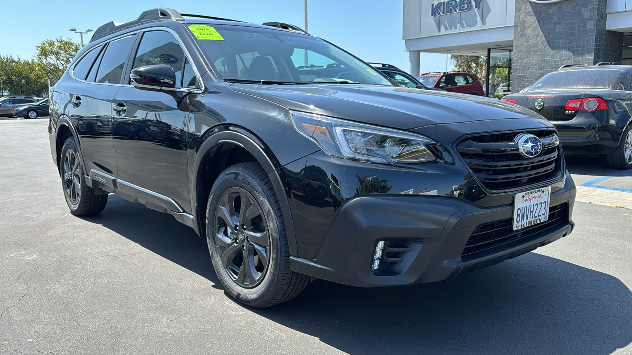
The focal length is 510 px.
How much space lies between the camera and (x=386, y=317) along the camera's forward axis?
2885 mm

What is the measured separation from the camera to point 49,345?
2.60 m

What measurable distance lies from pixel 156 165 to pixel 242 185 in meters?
1.03

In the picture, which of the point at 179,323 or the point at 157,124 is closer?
the point at 179,323

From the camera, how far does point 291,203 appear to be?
8.37ft

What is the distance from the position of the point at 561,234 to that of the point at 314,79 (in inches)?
74.0

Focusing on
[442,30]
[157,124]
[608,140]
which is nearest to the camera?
[157,124]

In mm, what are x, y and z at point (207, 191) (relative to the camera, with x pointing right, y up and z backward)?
(-693, -92, -3260)

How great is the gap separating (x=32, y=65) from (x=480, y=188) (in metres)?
70.9

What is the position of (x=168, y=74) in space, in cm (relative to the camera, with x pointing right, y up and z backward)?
(-95, 66, -330)

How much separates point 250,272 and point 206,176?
694 millimetres

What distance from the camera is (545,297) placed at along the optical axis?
10.3 ft

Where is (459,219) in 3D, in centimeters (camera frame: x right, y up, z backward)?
(66, -20, -235)

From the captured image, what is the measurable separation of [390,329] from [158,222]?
305cm

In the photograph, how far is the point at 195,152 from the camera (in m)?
3.14

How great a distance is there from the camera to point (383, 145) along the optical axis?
7.91ft

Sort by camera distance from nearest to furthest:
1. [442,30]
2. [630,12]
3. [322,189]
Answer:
[322,189], [630,12], [442,30]

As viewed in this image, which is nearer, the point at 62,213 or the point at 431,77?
the point at 62,213

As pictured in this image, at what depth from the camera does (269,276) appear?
2771 mm

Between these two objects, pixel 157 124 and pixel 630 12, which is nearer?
pixel 157 124

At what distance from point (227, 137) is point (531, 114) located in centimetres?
180

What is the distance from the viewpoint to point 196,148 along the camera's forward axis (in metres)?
3.14

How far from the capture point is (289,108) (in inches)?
105
